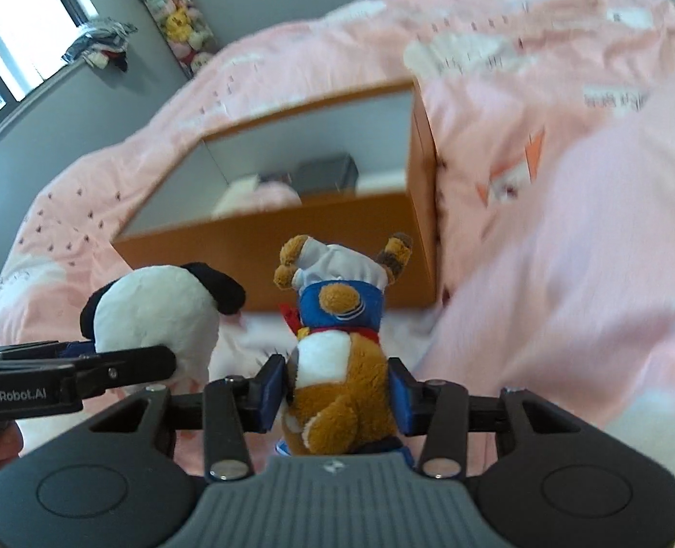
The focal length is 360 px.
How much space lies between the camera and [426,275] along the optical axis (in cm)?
25.8

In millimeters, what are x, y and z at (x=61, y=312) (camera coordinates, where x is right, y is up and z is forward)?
(-353, -47, 362)

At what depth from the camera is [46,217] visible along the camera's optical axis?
0.508 meters

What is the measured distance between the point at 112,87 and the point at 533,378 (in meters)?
2.058

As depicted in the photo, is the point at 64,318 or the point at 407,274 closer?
the point at 407,274

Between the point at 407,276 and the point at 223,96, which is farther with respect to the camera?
the point at 223,96

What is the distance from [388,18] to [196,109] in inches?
20.36

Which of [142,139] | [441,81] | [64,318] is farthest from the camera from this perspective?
[142,139]

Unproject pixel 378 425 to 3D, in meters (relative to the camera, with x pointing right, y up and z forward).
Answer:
(0.014, -0.051, 0.114)

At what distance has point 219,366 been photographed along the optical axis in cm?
31.2

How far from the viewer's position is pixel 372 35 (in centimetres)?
53.2

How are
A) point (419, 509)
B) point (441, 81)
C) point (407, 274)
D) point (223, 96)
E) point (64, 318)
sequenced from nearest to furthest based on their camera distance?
point (419, 509) → point (407, 274) → point (64, 318) → point (441, 81) → point (223, 96)

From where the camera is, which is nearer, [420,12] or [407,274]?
[407,274]

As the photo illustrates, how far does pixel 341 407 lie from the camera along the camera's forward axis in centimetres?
11.5

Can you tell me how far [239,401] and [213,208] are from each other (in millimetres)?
426

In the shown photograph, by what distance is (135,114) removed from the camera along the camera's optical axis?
1.587m

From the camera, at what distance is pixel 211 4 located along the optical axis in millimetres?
1619

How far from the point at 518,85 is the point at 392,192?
1.181ft

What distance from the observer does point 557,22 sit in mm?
518

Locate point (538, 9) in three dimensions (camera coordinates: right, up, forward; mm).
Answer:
(465, 617, 571)

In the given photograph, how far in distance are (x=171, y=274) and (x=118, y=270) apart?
345mm

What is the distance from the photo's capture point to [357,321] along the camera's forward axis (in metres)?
0.144
